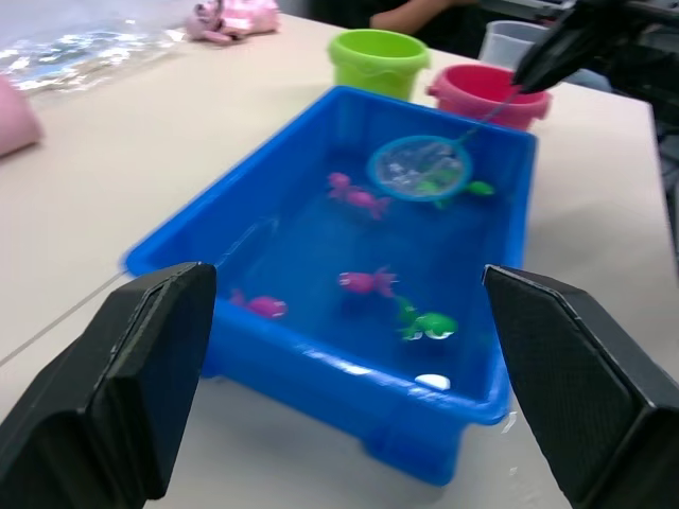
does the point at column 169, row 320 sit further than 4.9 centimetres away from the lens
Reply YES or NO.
YES
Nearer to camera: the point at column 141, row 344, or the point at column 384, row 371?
Comparing the point at column 141, row 344 with the point at column 384, row 371, the nearer to the camera is the point at column 141, row 344.
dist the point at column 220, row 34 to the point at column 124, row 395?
Going straight from the point at column 220, row 34 to the point at column 124, row 395 covers 77.6 centimetres.
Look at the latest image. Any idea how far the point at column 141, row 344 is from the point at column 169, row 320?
The point at column 169, row 320 lies at a distance from the point at column 141, row 344 of about 0.8 centimetres.
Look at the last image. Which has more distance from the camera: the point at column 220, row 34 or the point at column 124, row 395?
Of the point at column 124, row 395 and the point at column 220, row 34, the one sitting further away is the point at column 220, row 34.
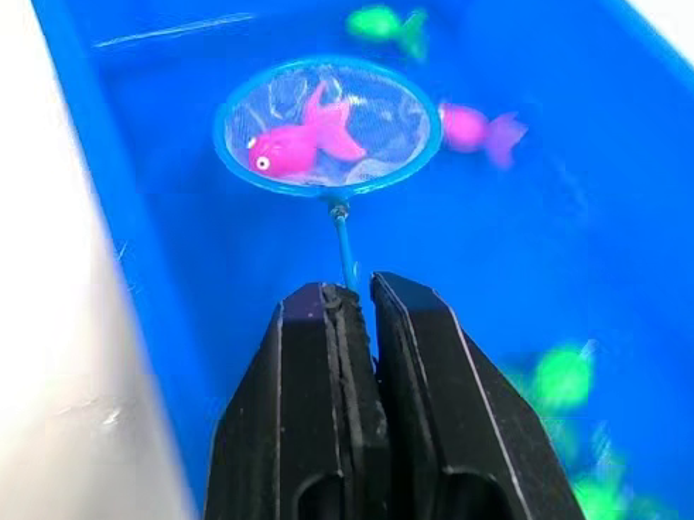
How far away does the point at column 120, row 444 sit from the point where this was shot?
Along the camera's viewing axis, the point at column 120, row 444 is 18.1 centimetres out.
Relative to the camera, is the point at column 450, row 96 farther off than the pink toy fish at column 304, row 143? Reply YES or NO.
YES
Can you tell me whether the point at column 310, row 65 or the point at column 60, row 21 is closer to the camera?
Looking at the point at column 310, row 65 and the point at column 60, row 21, the camera sits closer to the point at column 60, row 21.
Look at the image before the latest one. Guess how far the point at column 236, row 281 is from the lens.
The range from the camera to the point at column 236, row 281 is 28.6 centimetres.
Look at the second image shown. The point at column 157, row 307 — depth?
The distance between the lens and the point at column 157, row 307 is 13.8 centimetres.
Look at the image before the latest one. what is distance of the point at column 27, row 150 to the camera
The scene depth at the point at column 27, row 150 is 44.4 centimetres.
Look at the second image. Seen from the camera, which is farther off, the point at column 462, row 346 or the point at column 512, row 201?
Of the point at column 462, row 346 and the point at column 512, row 201, the more distant from the viewpoint is the point at column 512, row 201.
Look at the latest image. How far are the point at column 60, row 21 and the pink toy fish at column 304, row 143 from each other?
The distance of the point at column 60, row 21 from the pink toy fish at column 304, row 143 is about 8.7 centimetres.
